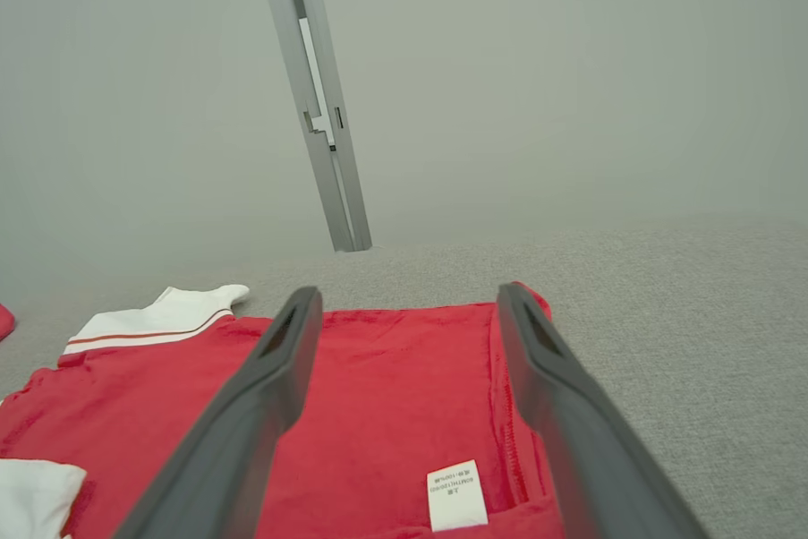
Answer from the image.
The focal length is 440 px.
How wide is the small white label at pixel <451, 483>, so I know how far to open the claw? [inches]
about 1.0in
